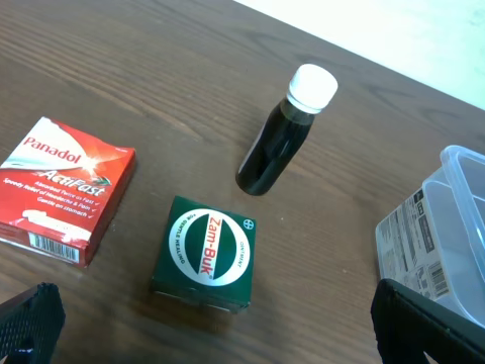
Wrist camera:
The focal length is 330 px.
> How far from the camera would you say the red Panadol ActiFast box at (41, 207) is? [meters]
0.194m.
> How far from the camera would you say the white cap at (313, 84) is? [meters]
0.218m.
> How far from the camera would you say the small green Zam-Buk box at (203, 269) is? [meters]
0.206m.
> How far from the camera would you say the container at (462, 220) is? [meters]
0.207m.
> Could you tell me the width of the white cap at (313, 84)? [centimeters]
2.9cm.
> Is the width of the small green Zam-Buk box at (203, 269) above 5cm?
Yes.
